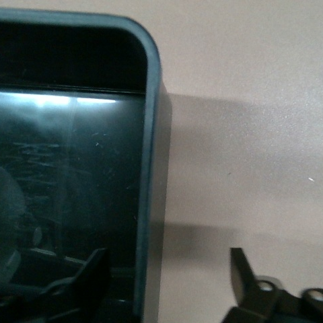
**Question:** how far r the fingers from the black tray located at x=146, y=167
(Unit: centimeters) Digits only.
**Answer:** 9.3

